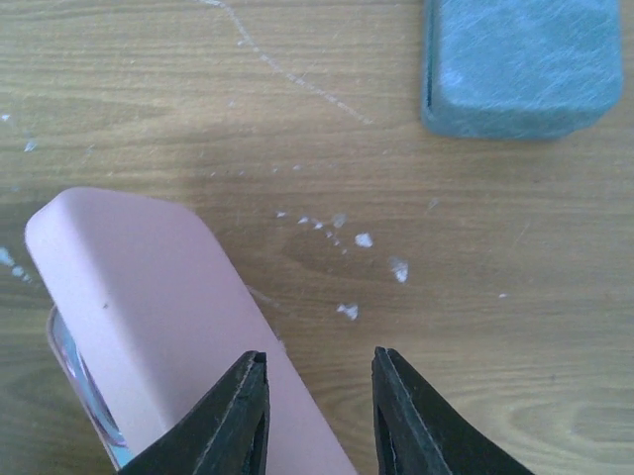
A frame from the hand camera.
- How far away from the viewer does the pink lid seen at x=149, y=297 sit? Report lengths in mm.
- Depth: 104 mm.
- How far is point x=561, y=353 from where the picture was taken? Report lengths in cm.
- Maybe 15.8 cm.
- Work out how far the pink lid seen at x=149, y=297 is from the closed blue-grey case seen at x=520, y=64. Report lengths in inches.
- Looks like 5.8 in.
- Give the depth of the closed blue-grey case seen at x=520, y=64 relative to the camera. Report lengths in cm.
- It's 14.1 cm away.
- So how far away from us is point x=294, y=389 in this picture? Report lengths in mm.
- About 150 mm from the camera.
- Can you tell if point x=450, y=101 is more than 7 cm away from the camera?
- yes
